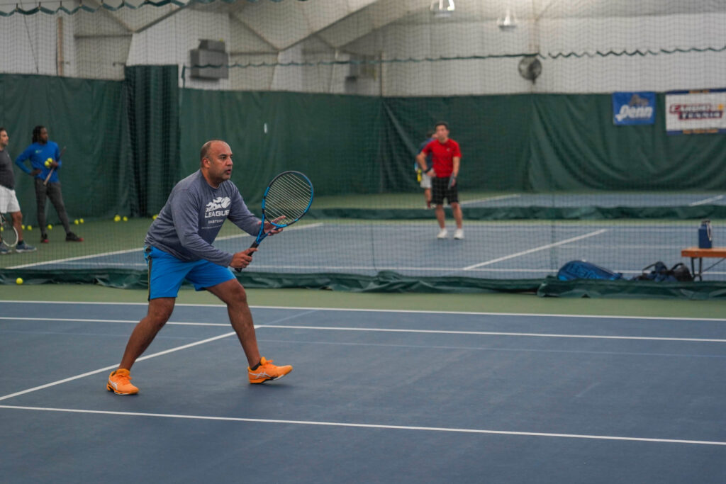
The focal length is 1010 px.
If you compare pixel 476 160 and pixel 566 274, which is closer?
pixel 566 274

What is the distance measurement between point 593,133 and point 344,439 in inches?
921

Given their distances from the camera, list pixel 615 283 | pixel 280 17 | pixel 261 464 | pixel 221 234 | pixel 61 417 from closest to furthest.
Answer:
pixel 261 464 < pixel 61 417 < pixel 615 283 < pixel 221 234 < pixel 280 17

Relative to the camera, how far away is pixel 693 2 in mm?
27047

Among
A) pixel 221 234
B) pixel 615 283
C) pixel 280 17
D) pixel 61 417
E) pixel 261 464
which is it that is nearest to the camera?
pixel 261 464

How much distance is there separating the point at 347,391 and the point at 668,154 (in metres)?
22.6

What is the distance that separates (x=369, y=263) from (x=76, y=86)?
352 inches

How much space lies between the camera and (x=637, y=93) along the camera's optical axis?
26.9 meters

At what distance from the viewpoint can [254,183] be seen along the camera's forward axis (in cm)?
2267

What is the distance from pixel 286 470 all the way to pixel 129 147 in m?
16.2

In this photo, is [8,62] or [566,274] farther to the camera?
[8,62]

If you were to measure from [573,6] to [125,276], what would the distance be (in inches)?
785

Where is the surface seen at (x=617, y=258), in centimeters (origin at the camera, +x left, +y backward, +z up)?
(-314, -1249, -20)

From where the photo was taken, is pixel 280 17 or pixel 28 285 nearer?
pixel 28 285

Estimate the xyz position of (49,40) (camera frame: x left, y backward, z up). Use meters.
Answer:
(6.24, -20.16, 4.01)

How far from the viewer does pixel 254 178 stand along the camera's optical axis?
891 inches

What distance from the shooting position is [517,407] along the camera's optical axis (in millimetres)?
5488

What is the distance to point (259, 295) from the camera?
1001 centimetres

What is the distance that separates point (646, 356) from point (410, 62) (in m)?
24.1

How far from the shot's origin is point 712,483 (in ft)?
13.6

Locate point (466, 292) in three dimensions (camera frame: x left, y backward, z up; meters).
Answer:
(-1.01, -9.95, -0.49)

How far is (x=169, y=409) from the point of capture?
18.2 ft

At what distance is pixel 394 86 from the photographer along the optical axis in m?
30.2
